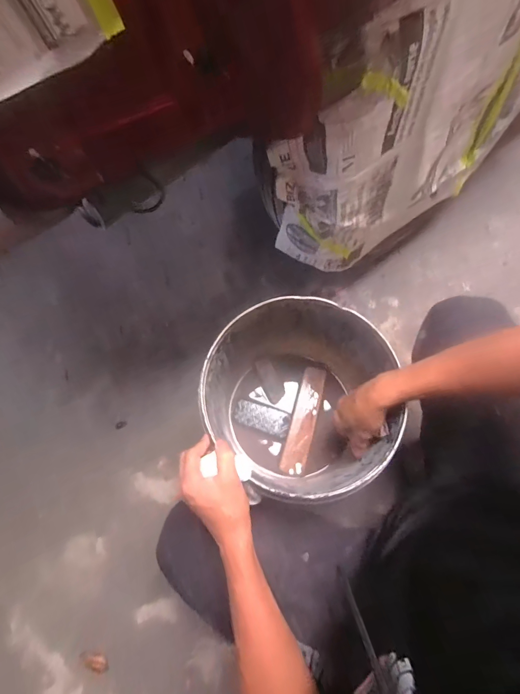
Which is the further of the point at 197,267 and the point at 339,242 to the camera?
the point at 197,267

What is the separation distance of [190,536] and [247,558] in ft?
0.49

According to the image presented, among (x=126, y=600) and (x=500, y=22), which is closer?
(x=500, y=22)

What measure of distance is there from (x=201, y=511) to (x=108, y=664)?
0.57m

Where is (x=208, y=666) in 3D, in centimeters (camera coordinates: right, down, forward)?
(-10.6, 65.2, 68.0)

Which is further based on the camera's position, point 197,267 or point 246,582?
point 197,267

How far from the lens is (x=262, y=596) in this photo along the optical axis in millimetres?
399

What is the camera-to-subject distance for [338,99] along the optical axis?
0.44 meters

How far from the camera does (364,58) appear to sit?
1.370ft

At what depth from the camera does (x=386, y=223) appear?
0.74 m

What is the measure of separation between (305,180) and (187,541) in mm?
612

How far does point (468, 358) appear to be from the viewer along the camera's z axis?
38.9 cm

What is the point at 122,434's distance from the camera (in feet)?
2.70

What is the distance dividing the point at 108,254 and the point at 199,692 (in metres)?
1.06

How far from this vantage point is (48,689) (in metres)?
0.69

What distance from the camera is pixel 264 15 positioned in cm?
32.9

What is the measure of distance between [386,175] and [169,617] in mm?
982

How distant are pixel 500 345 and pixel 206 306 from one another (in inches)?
28.24

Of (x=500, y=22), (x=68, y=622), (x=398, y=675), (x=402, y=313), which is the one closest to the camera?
(x=398, y=675)

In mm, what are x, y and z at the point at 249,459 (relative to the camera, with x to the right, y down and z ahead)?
(-21, 229, 675)

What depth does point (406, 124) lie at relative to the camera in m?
0.52

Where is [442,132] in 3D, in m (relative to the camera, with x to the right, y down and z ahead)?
(0.334, -0.392, 0.610)

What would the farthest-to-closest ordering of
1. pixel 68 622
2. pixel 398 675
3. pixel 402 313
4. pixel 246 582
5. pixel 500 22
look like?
pixel 402 313
pixel 68 622
pixel 500 22
pixel 246 582
pixel 398 675
